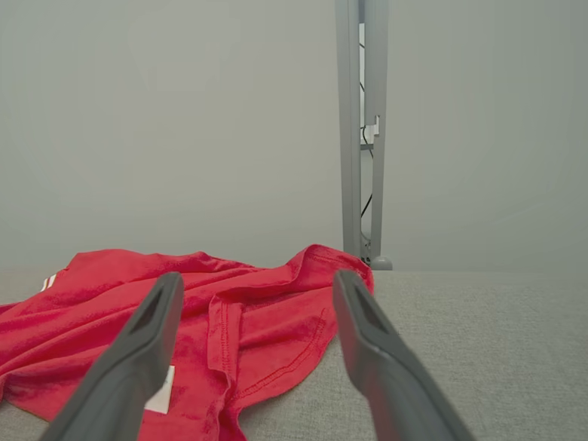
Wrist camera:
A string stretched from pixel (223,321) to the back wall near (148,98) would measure 528 mm.
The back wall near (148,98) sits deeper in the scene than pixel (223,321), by 380 mm.
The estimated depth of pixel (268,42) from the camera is 617 mm.
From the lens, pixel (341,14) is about 595 mm away.
